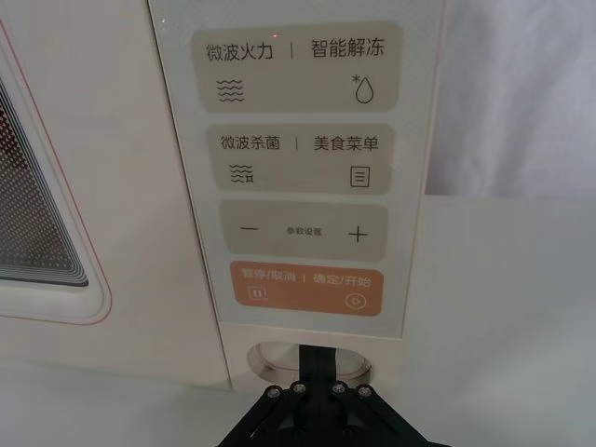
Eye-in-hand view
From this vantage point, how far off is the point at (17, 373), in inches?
~8.6 in

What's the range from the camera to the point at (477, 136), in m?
~0.425 m

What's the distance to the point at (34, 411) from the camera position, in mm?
~197 mm

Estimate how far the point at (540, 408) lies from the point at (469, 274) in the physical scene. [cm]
~10.9 cm

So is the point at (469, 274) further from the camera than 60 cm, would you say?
No

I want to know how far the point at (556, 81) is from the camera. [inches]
~15.1 in

